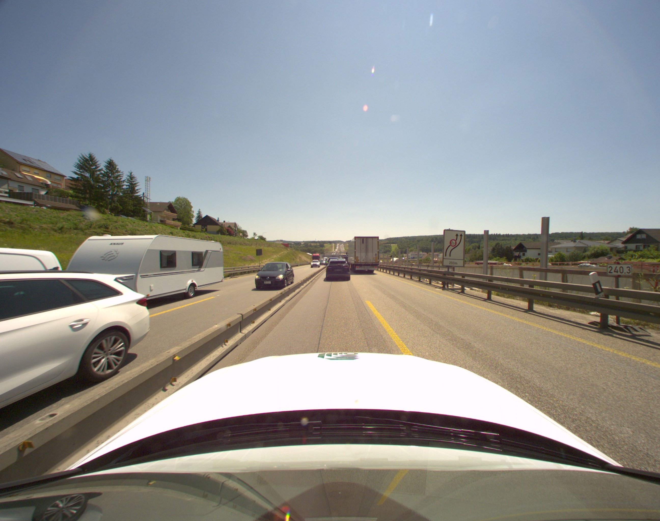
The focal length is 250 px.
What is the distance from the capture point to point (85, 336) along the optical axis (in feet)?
9.64

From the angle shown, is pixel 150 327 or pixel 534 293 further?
pixel 534 293

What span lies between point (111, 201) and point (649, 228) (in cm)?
13956

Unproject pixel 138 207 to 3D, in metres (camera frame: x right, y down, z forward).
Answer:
(-51.30, -13.20, 64.57)

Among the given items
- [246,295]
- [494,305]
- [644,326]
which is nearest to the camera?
[644,326]

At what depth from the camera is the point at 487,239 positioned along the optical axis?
1772 centimetres

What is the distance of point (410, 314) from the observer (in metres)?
6.86

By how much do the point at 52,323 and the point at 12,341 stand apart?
312 mm

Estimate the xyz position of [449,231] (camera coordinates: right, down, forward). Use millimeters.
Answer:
(6269, -1470, 13497)

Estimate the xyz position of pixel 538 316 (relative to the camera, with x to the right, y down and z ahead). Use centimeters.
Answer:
(533, 148, 645)

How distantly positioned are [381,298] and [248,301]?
505 centimetres

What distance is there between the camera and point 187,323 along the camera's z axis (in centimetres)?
603

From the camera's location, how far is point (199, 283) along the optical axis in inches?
427

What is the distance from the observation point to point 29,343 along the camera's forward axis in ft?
7.80

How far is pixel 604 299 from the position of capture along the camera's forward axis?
5.16 meters

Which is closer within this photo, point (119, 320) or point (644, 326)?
point (119, 320)

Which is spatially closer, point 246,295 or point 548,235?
point 246,295

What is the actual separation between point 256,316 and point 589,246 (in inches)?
4309

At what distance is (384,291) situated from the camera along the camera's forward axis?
11.8 metres

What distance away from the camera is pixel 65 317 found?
9.02 ft

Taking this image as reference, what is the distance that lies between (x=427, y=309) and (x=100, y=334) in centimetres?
722

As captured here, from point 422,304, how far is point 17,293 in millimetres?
8498

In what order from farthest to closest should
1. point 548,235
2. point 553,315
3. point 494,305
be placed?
point 548,235 > point 494,305 > point 553,315
